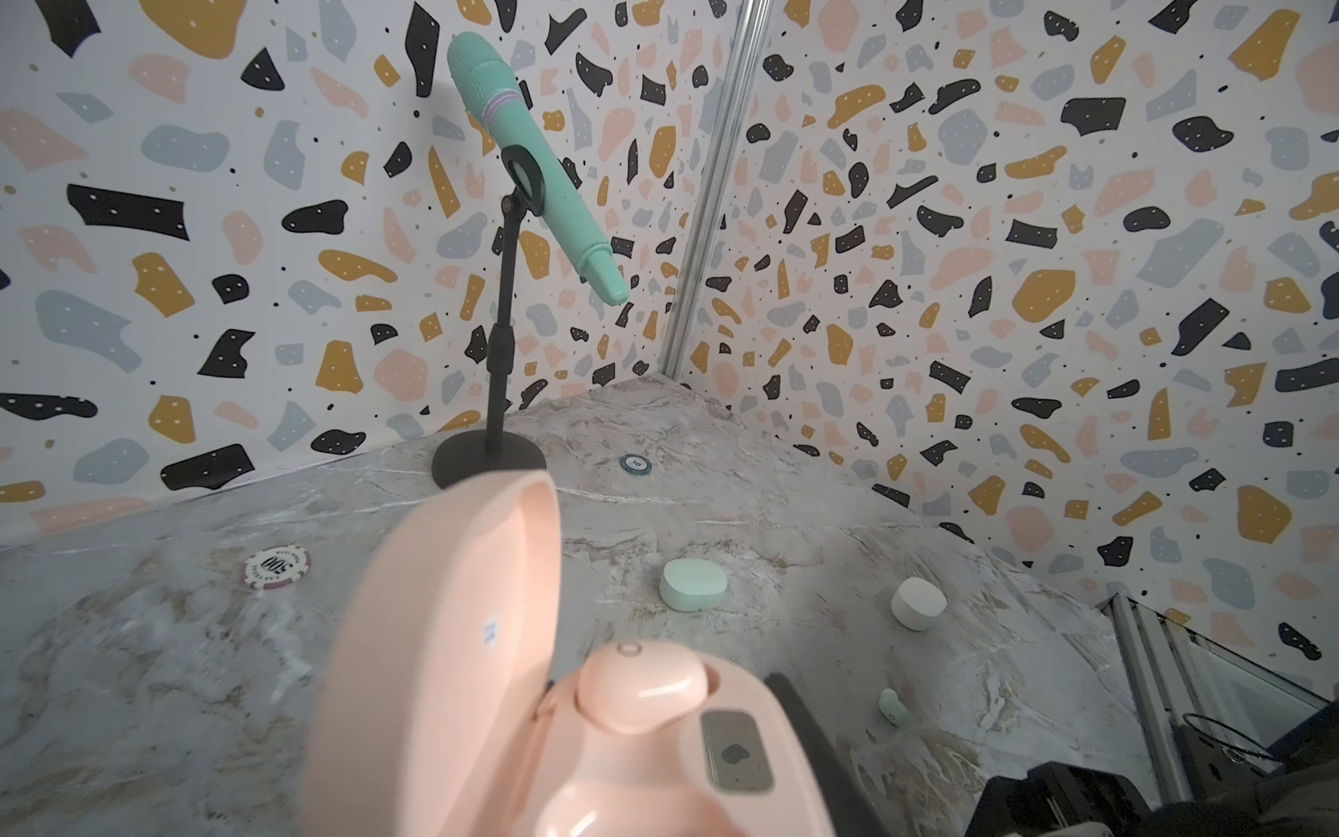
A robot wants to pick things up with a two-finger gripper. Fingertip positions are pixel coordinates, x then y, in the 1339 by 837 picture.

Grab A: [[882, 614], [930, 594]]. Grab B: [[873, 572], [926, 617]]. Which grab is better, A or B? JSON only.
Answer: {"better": "A", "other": "finger_hits_object"}

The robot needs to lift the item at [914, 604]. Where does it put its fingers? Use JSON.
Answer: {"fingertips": [[888, 587], [943, 636]]}

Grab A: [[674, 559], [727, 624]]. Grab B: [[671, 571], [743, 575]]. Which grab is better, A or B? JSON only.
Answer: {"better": "A", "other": "finger_hits_object"}

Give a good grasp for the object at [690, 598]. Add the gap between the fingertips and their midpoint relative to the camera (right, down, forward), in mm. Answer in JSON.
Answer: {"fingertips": [[646, 573], [735, 614]], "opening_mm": 85, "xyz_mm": [26, 128, 420]}

